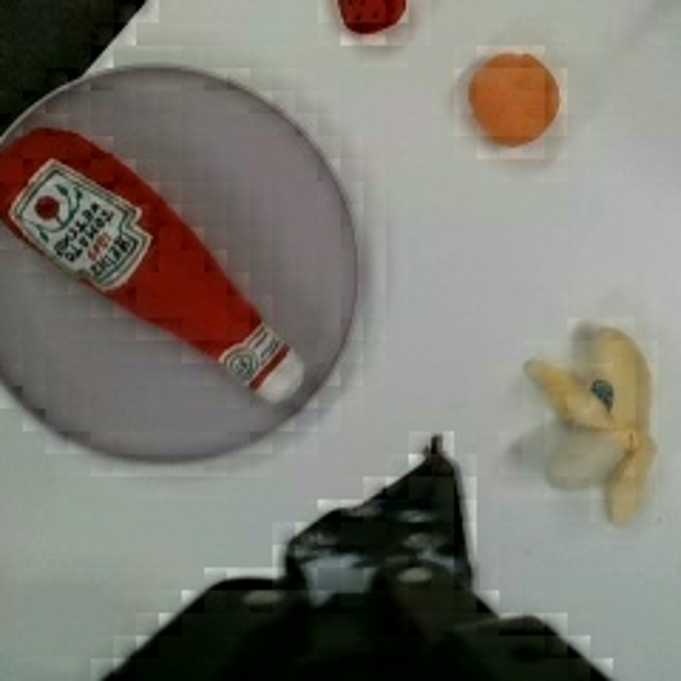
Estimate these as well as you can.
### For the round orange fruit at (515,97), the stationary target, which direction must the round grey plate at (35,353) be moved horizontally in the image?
right

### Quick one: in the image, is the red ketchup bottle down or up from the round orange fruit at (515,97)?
down

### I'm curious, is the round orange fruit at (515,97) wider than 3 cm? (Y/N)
Y.

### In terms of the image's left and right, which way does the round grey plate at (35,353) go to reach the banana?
right

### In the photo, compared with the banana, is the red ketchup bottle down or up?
up

